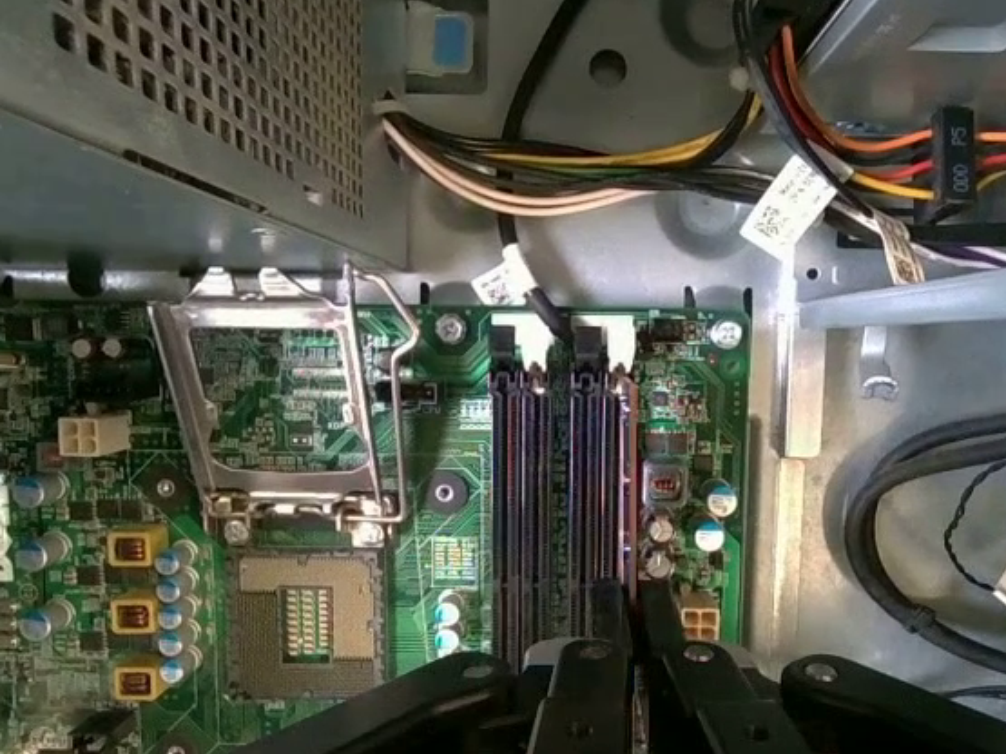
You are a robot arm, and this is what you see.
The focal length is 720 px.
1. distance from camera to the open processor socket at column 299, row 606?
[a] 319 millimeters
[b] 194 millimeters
b
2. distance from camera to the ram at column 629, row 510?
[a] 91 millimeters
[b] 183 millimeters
b
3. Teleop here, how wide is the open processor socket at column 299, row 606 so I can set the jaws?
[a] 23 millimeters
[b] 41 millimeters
b
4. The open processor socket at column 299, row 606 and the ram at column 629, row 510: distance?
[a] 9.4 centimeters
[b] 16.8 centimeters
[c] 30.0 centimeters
a
